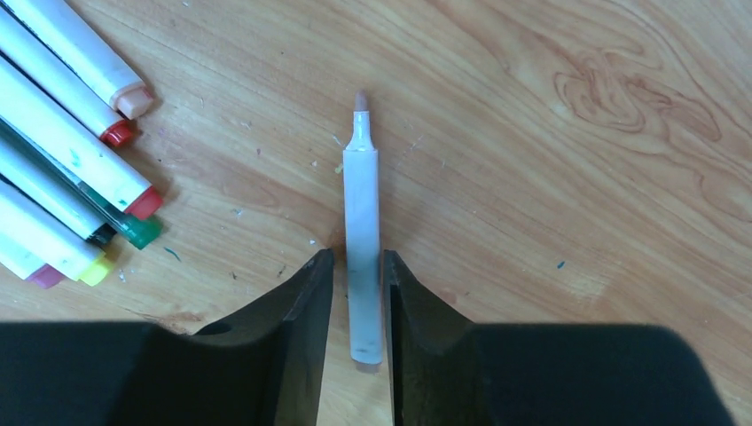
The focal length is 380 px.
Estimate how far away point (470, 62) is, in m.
0.14
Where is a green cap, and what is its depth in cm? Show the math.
Location: (139, 231)
Edge pixels: (126, 215), (153, 240)
Size in the image = sqrt((153 - 126)**2 + (240 - 215)**2) = 37 px
Actual size ~ 1.2 cm
Distance from the camera = focal length * actual size / size in the image = 380 * 1.2 / 37 = 12.3 cm
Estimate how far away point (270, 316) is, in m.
0.08
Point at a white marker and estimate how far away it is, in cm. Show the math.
Location: (48, 17)
Edge pixels: (66, 63), (95, 33)
Size in the image = sqrt((95 - 66)**2 + (63 - 33)**2) = 42 px
Actual size ~ 1.2 cm
Distance from the camera = focal length * actual size / size in the image = 380 * 1.2 / 42 = 10.9 cm
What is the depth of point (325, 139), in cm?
14.0
